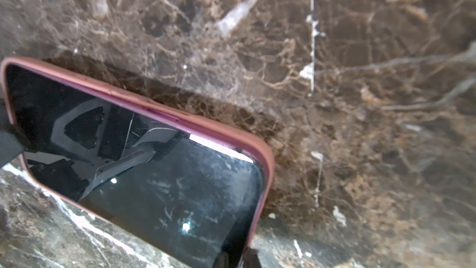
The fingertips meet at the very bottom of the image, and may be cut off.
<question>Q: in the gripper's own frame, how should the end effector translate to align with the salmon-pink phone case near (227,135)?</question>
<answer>Left by 0.2 centimeters and up by 5.3 centimeters</answer>
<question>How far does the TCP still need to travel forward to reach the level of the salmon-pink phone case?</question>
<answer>1.5 centimeters</answer>
